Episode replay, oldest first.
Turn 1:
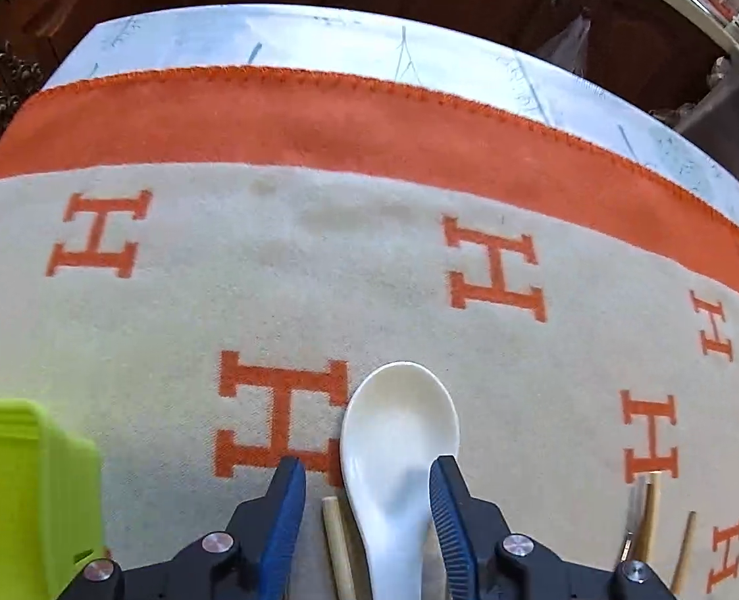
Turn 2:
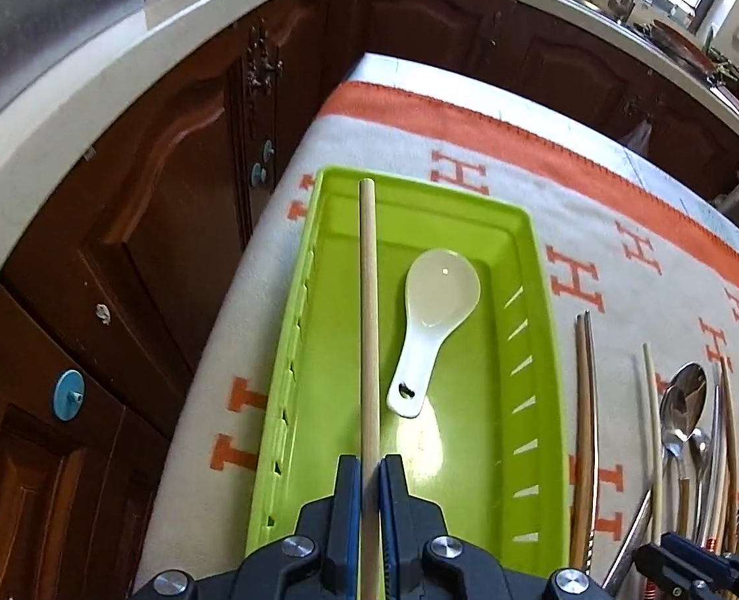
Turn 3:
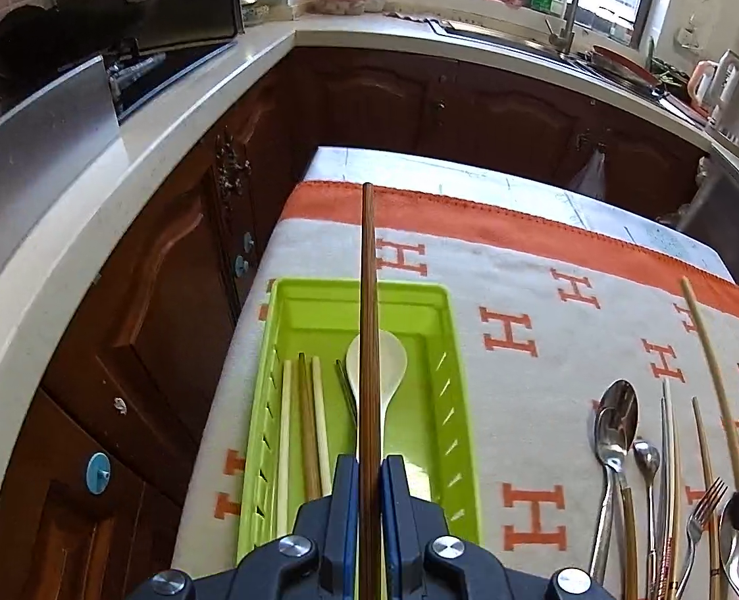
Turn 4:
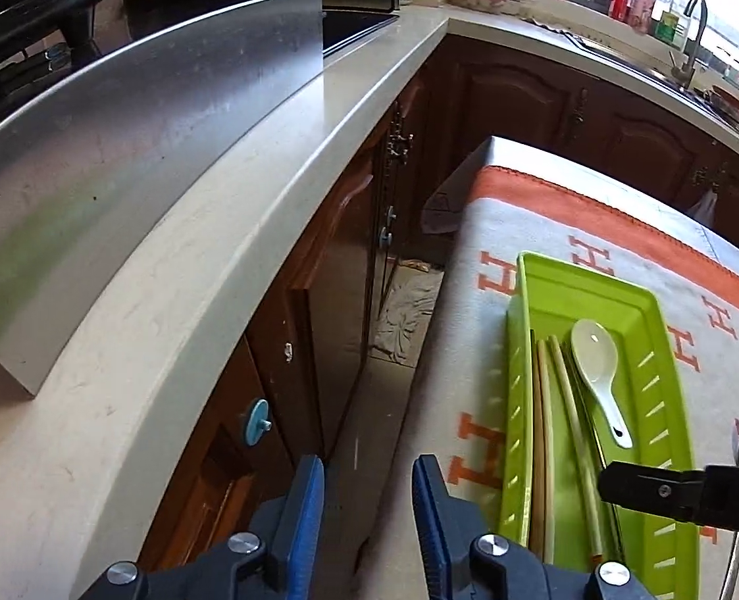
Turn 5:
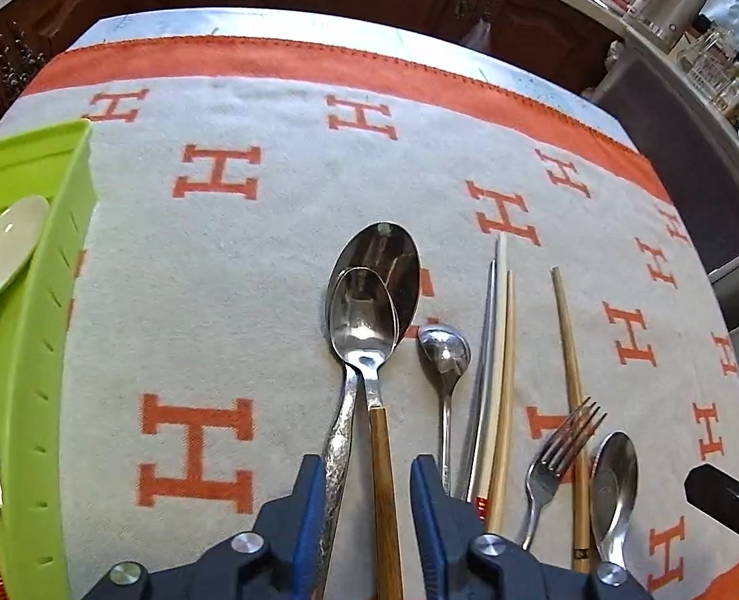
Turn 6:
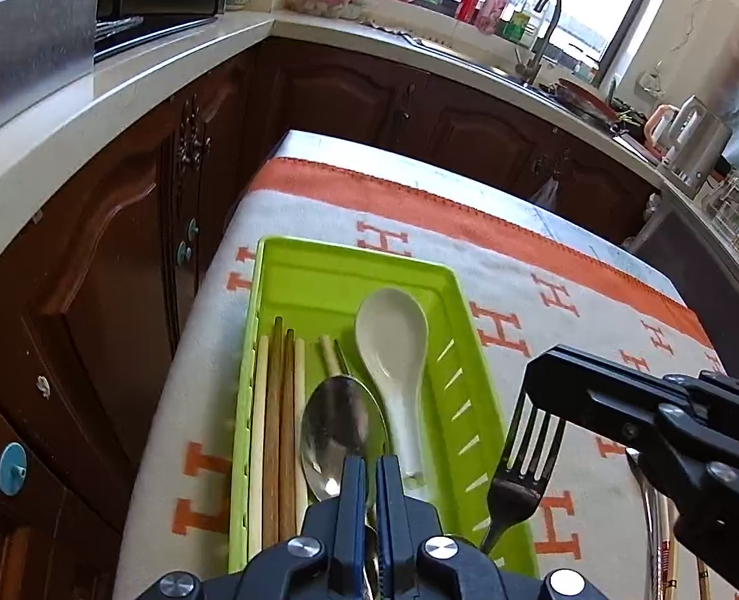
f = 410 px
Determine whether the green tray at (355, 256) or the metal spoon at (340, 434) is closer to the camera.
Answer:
metal spoon
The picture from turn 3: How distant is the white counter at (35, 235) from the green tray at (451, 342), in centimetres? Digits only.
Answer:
30.5
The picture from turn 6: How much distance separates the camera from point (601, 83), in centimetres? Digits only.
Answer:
127.6
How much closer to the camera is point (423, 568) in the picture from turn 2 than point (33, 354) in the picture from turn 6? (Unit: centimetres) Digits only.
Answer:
13.6
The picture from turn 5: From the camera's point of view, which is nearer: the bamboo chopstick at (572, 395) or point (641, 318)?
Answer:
bamboo chopstick at (572, 395)
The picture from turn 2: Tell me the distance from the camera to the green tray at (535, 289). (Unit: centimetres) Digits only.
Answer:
19.1
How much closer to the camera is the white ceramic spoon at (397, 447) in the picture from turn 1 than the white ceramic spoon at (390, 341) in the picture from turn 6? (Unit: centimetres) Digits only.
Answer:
9.3
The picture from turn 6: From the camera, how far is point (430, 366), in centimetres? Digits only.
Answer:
24.1
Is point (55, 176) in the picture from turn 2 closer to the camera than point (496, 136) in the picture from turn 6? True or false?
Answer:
True
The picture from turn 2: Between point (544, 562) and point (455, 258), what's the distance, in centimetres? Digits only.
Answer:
16.2
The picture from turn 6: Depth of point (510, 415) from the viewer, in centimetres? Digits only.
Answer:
23.9
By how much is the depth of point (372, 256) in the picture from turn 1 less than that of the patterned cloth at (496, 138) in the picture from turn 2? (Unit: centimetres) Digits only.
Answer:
17.8
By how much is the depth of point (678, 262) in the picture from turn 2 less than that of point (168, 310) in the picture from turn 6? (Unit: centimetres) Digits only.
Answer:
24.7
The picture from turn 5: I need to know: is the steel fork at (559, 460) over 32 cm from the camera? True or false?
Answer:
False
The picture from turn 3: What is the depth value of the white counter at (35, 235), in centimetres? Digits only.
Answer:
21.7
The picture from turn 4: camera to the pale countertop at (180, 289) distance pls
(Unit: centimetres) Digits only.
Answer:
15.2
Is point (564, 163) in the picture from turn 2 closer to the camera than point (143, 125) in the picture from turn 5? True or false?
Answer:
False
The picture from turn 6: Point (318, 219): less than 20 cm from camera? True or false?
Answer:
False
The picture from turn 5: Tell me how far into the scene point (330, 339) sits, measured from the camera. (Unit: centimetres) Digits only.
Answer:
17.6
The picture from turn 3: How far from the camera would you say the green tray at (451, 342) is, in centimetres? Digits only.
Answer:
25.2
